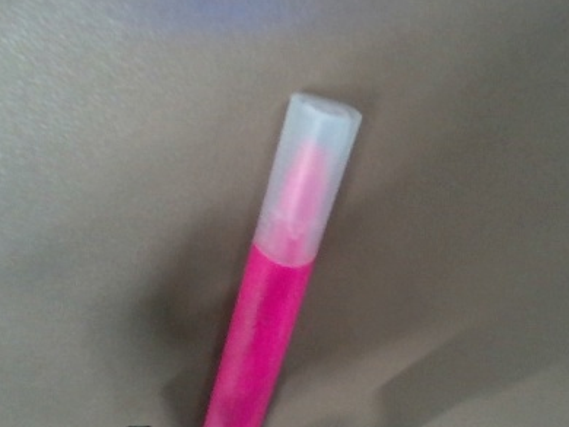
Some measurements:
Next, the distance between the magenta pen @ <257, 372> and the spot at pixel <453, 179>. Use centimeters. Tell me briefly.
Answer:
As the crow flies, the magenta pen @ <257, 372> to the spot at pixel <453, 179> is 7.0 cm.
